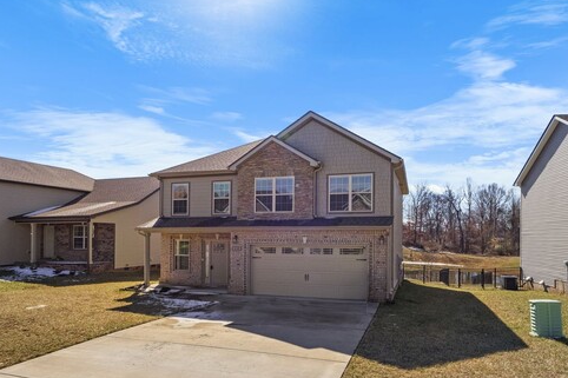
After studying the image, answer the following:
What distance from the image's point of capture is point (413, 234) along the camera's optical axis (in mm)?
72405

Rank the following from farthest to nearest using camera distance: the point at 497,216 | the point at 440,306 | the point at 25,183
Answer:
the point at 497,216 → the point at 25,183 → the point at 440,306

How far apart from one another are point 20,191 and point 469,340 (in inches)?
1131

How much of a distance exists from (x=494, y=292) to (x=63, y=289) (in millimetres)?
19477

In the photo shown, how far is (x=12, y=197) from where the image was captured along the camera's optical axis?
91.8 ft

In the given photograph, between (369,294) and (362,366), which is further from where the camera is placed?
(369,294)

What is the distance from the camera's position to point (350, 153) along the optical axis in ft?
54.3

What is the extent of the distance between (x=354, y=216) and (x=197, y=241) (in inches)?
296

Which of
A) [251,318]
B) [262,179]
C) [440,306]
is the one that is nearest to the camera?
[251,318]

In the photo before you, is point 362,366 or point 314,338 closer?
point 362,366

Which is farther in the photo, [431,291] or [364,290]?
[431,291]

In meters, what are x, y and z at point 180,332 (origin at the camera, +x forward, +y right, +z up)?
(10.82, -2.61, -3.65)

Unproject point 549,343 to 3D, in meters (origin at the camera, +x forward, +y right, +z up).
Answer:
(9.10, 5.87, -3.41)

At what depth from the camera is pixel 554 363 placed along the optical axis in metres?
7.64

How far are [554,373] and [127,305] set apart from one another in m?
12.7

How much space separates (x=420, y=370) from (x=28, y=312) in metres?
11.8

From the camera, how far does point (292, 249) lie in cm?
1636

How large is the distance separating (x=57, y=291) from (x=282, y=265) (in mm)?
9907

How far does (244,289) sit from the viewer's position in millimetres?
16881

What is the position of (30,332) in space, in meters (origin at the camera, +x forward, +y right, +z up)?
(10.70, -6.27, -3.56)

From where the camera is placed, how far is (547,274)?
2167 centimetres

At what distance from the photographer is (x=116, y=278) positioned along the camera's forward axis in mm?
23109

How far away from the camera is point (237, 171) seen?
1834 cm
